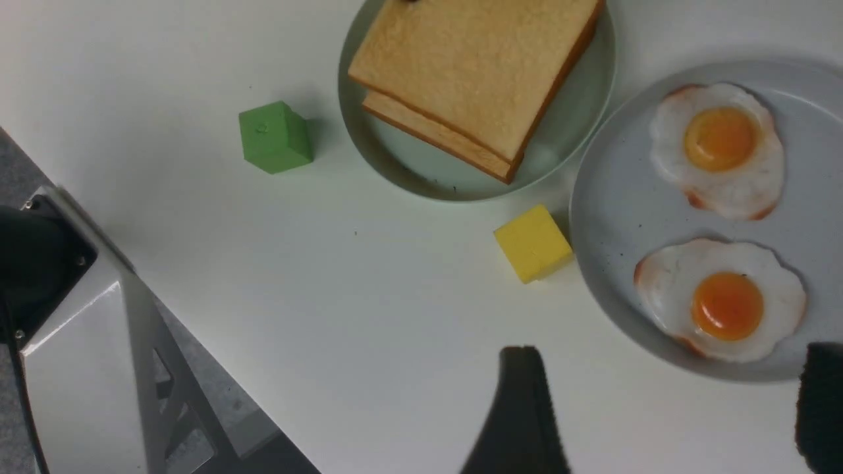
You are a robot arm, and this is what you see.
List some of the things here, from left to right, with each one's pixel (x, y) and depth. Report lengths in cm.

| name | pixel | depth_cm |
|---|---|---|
| green cube | [274, 137] | 41.1 |
| bread slice | [388, 110] | 40.8 |
| gray round plate | [413, 165] | 41.7 |
| bread slice | [488, 72] | 37.2 |
| yellow cube | [533, 244] | 35.4 |
| gray round plate | [621, 212] | 37.6 |
| fried egg | [716, 143] | 35.8 |
| fried egg | [728, 302] | 34.3 |

